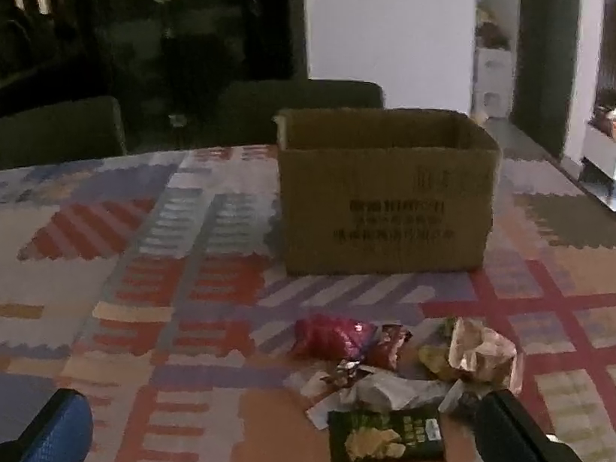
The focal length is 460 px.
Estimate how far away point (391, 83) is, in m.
1.548
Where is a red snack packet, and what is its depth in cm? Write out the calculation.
Pixel: (336, 339)
Opposite edges: (295, 334), (366, 341)
Apparent size = sqrt((366 - 295)^2 + (341 - 334)^2) = 71 px
True size ≈ 6.6 cm
Distance from the camera = focal length * true size / apparent size = 460 * 6.6 / 71 = 42.8 cm
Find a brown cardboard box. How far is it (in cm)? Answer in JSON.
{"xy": [378, 190], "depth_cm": 45.8}
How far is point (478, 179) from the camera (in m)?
0.444
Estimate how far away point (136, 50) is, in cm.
160.0
